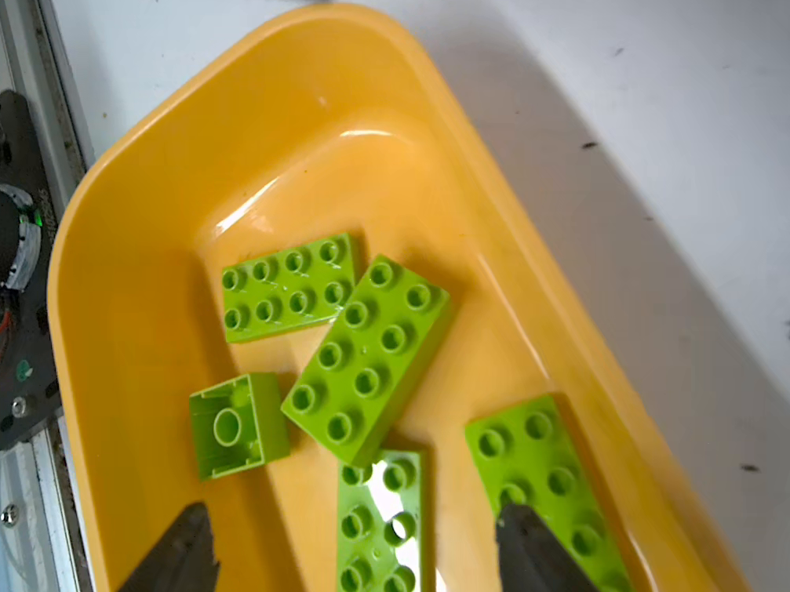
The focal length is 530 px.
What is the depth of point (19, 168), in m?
0.306
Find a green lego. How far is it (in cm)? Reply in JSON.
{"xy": [380, 561], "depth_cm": 18.4}
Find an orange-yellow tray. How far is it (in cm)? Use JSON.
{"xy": [157, 220], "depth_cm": 22.9}
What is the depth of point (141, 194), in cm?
21.7
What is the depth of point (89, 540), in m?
0.165
